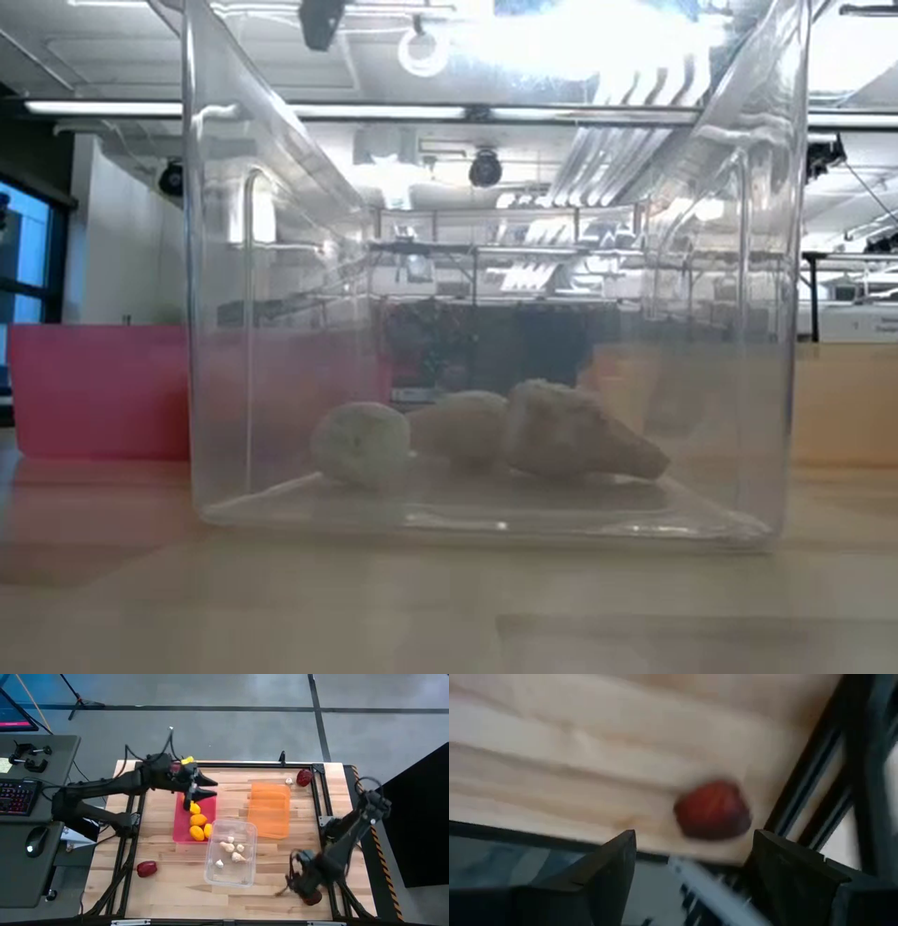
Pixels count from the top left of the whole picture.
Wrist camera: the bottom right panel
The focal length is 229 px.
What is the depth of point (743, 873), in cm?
31.3
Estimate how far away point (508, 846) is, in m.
0.278
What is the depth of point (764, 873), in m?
0.096
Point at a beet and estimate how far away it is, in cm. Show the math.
Location: (712, 809)
Edges: (680, 826), (744, 801)
Size in the image = √((744 - 680)² + (826 - 801)²) = 69 px
Physical size ≈ 7.2 cm
Distance = focal length · physical size / size in the image = 229 · 7.2 / 69 = 23.9 cm
